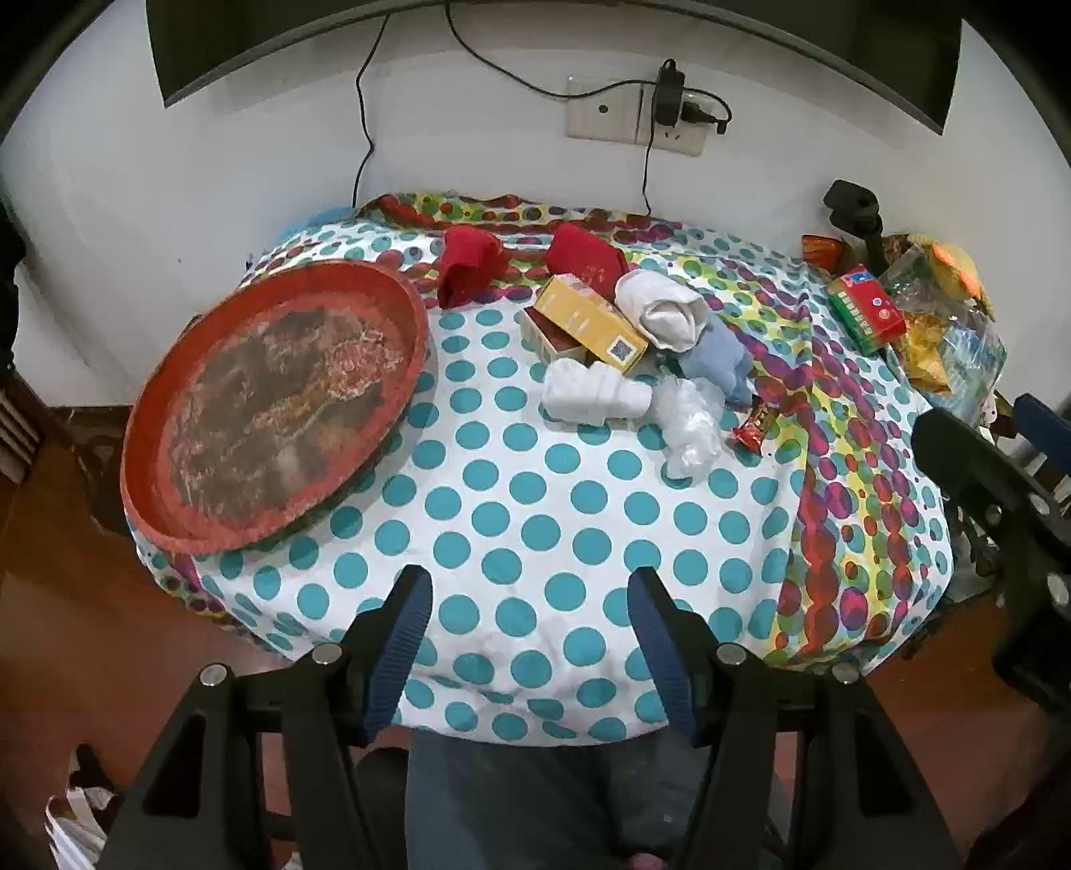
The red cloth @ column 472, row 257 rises 54 millimeters from the table.
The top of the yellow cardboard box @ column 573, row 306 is 65 millimeters above the table.
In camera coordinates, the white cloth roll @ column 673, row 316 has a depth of 274 millimeters.
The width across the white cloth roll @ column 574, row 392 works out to 44 millimeters.
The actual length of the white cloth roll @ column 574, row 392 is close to 75 millimeters.
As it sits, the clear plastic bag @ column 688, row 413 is 39 millimeters tall.
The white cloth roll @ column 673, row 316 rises 72 millimeters from the table.
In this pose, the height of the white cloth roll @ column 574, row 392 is 38 millimeters.
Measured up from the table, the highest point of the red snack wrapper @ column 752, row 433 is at 20 millimeters.
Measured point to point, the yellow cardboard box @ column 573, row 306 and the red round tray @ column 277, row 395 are 264 millimeters apart.
